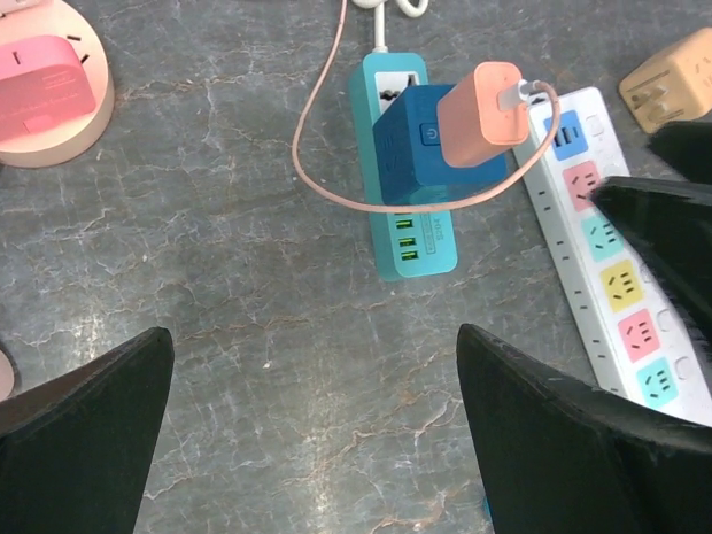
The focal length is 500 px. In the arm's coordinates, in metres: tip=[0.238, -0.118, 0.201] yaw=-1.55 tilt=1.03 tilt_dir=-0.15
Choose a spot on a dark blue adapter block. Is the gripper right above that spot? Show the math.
Dark blue adapter block: at (420, 180)
Spot straight below the gripper: (236, 339)
Gap right in the image ≈ 0.091 m
Gap up in the image ≈ 0.088 m
Image right, in the arm's axes = (cos(yaw), sin(yaw)) = (cos(-1.55), sin(-1.55)) = (0.021, -1.000)
Image up, in the arm's axes = (-sin(yaw), cos(yaw)) = (1.000, 0.021)
Move = gap right × image right + gap up × image up = 0.091 × (0.021, -1.000) + 0.088 × (1.000, 0.021) = (0.090, -0.089) m
Target = tip + move = (0.238, -0.118) + (0.090, -0.089) = (0.328, -0.207) m
Distance to move = √(0.090² + (-0.089)²) = 0.127 m
Lined up (within 0.02 m)? 0.127 ≥ 0.02, so no
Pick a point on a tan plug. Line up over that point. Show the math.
Tan plug: at (688, 77)
Spot straight below the gripper: (236, 339)
Gap right in the image ≈ 0.343 m
Gap up in the image ≈ 0.204 m
Image right, in the arm's axes = (cos(yaw), sin(yaw)) = (cos(-1.55), sin(-1.55)) = (0.021, -1.000)
Image up, in the arm's axes = (-sin(yaw), cos(yaw)) = (1.000, 0.021)
Move = gap right × image right + gap up × image up = 0.343 × (0.021, -1.000) + 0.204 × (1.000, 0.021) = (0.211, -0.339) m
Target = tip + move = (0.238, -0.118) + (0.211, -0.339) = (0.449, -0.457) m
Distance to move = √(0.211² + (-0.339)²) = 0.399 m
Lined up already (within 0.02 m)? 0.399 ≥ 0.02, so no
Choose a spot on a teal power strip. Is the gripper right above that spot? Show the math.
Teal power strip: at (413, 241)
Spot straight below the gripper: (236, 339)
Gap right in the image ≈ 0.115 m
Gap up in the image ≈ 0.066 m
Image right, in the arm's axes = (cos(yaw), sin(yaw)) = (cos(-1.55), sin(-1.55)) = (0.021, -1.000)
Image up, in the arm's axes = (-sin(yaw), cos(yaw)) = (1.000, 0.021)
Move = gap right × image right + gap up × image up = 0.115 × (0.021, -1.000) + 0.066 × (1.000, 0.021) = (0.068, -0.114) m
Target = tip + move = (0.238, -0.118) + (0.068, -0.114) = (0.306, -0.232) m
Distance to move = √(0.068² + (-0.114)²) = 0.133 m
Lined up (within 0.02 m)? 0.133 ≥ 0.02, so no
